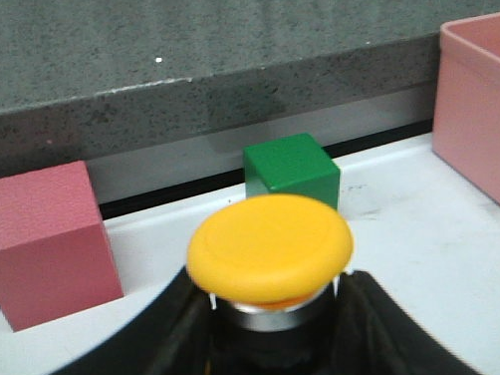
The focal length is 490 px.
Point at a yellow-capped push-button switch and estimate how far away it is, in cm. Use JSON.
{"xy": [271, 248], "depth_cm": 10.4}
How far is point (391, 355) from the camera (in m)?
0.08
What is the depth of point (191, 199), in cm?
35.3
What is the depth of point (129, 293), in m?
0.29
